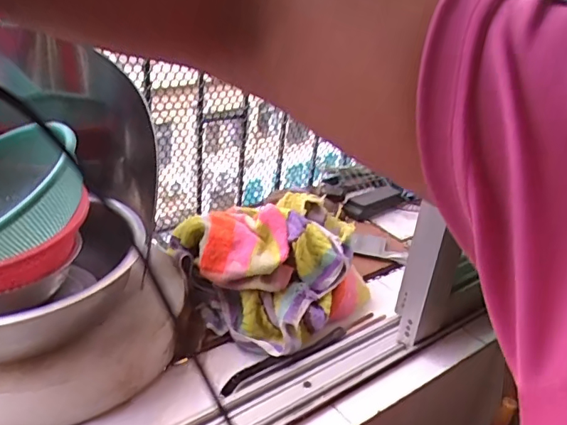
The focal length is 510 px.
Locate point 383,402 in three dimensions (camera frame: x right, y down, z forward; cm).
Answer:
(13.7, 26.0, 69.9)

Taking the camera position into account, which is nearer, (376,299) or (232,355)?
(232,355)

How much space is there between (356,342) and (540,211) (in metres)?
0.674

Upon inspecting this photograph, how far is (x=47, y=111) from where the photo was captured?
83.1cm

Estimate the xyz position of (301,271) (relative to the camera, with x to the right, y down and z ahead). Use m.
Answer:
(0.029, 0.097, 0.833)

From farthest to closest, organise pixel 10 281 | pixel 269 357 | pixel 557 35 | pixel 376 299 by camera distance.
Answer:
pixel 376 299
pixel 269 357
pixel 10 281
pixel 557 35

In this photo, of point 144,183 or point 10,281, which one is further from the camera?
point 144,183

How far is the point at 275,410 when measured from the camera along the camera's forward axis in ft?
2.192

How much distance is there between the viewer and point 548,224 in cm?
17.5

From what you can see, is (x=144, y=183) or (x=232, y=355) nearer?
(x=232, y=355)

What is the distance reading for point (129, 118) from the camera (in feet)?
2.598

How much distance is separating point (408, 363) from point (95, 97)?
63.2cm

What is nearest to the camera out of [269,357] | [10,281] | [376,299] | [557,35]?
[557,35]

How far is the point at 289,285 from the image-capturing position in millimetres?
835

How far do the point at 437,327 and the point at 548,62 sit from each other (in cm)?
71.6

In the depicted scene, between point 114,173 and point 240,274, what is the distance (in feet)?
0.938

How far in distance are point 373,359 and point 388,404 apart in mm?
91

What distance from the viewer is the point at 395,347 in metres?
0.807

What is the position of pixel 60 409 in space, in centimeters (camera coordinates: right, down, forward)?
(-26.2, 23.2, 60.3)

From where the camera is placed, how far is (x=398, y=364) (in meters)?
0.776

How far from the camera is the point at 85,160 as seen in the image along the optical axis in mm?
870

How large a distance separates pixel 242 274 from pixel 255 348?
11.3 cm

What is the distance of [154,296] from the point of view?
2.492ft
